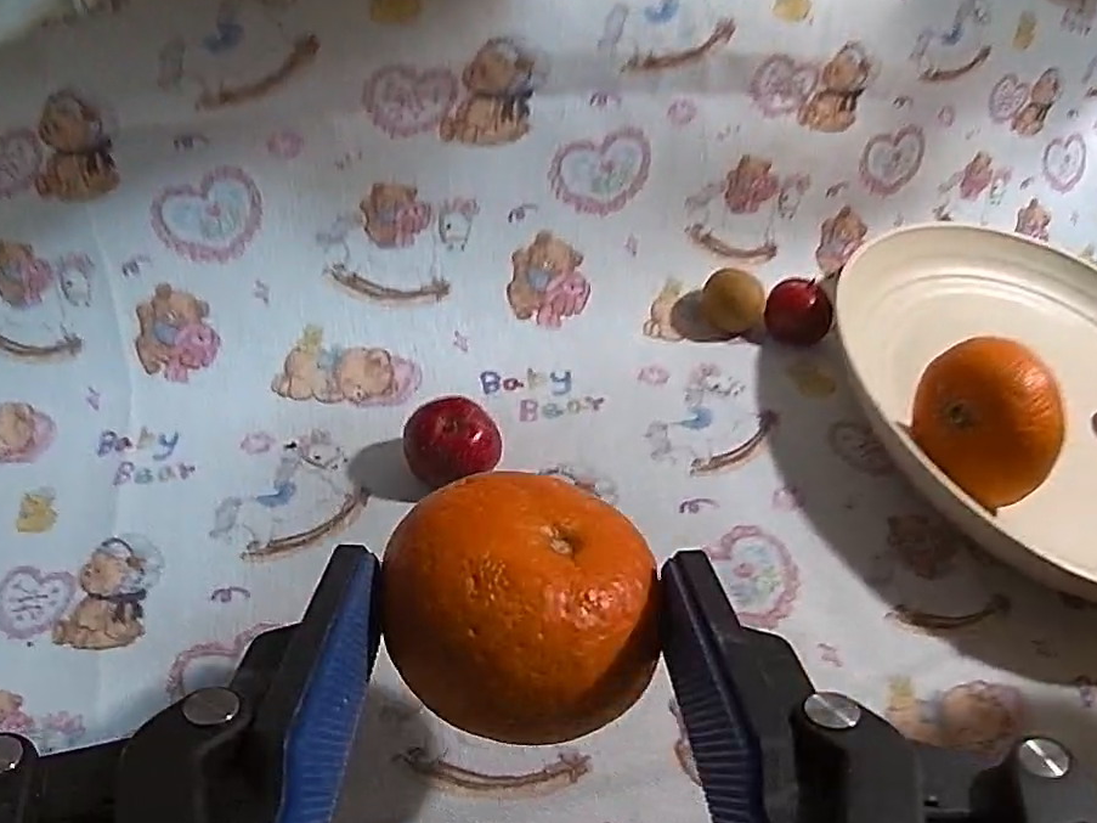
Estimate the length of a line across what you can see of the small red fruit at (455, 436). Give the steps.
True span ~ 2.7 cm
Edges: (405, 454), (496, 423)
Apparent span = sqrt((496 - 405)**2 + (454 - 423)**2) = 96 px
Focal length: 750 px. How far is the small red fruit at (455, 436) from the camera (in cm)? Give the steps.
Distance from the camera = focal length * true span / apparent span = 750 * 2.7 / 96 = 21.1 cm
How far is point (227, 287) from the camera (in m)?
0.237
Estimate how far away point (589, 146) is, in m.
0.241
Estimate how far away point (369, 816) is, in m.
0.141
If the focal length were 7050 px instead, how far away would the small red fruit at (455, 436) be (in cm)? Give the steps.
Distance from the camera = focal length * true span / apparent span = 7050 * 2.7 / 96 = 198.3 cm
